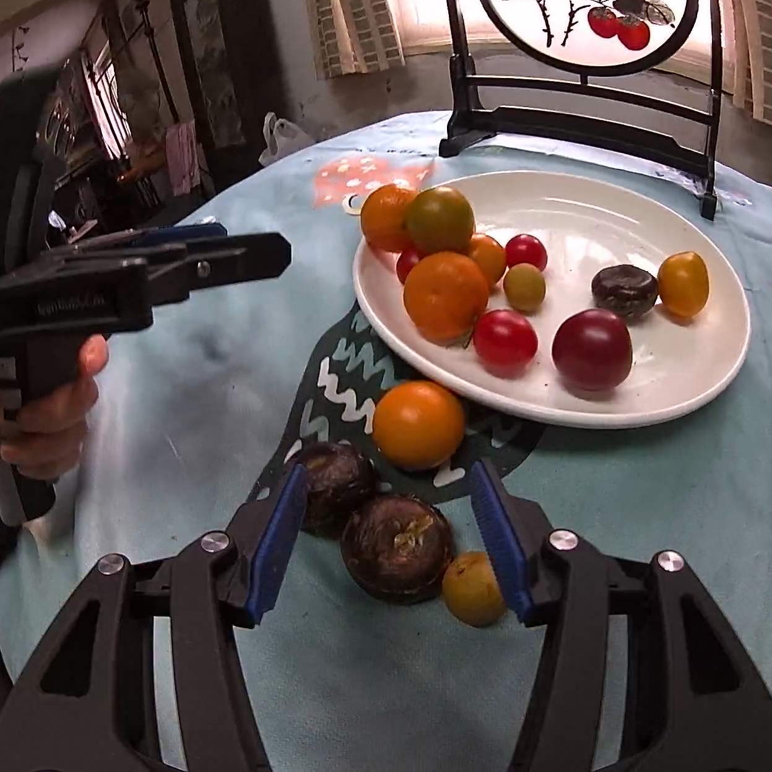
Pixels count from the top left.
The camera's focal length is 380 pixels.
> If a divider is placed between the small yellow-brown round fruit at x=470, y=589 and the red tomato at x=590, y=348, on which side of it in the image does the small yellow-brown round fruit at x=470, y=589 end up, left or right?
[1] left [2] right
[1] left
> If I poke the left side of the red tomato at x=590, y=348, as seen in the image, does it move closer to the orange at x=418, y=421?
[1] yes [2] no
[2] no
